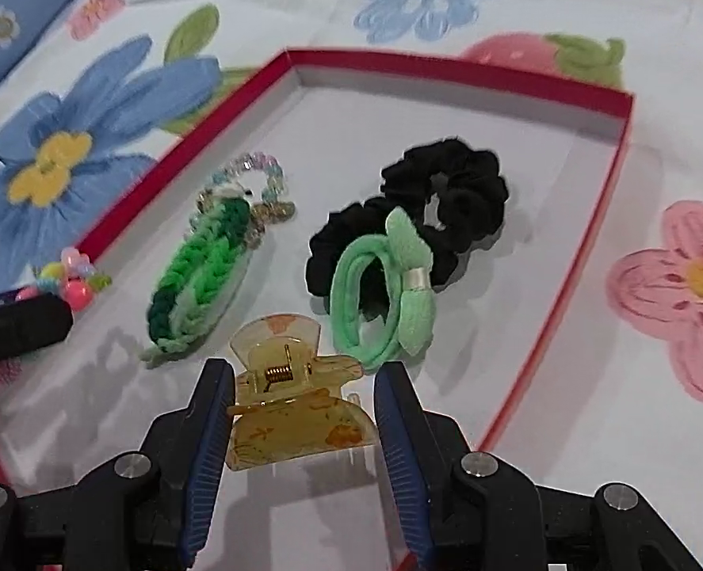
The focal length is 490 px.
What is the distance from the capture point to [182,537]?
6.6 cm

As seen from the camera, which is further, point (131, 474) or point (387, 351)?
point (387, 351)

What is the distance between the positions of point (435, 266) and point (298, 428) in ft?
0.268

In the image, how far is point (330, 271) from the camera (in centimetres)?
18.2

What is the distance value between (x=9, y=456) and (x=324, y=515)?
0.161m

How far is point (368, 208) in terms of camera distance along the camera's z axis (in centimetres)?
18.3

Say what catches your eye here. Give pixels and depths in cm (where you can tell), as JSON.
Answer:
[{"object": "light green hair tie", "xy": [377, 305]}, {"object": "pastel bead bracelet", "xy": [204, 275]}, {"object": "black scrunchie", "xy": [440, 196], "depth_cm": 18.8}, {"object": "colourful bead bracelet", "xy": [73, 281]}, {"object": "red-rimmed shallow box", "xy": [560, 290]}]

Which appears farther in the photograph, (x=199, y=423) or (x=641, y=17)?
(x=641, y=17)

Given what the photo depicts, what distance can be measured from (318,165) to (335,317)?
0.330ft

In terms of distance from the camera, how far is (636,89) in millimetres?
194

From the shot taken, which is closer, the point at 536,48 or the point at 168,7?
the point at 536,48

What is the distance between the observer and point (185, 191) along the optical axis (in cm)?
25.6

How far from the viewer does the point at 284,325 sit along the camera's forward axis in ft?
0.430

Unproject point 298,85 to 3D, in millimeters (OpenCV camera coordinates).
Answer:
(-32, -125, 288)

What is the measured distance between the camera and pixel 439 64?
0.228m

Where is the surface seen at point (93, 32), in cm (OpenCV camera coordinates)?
(-26.4, -26.0, 40.4)

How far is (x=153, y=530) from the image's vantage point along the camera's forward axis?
6.6 centimetres

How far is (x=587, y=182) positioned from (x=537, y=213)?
0.029 m
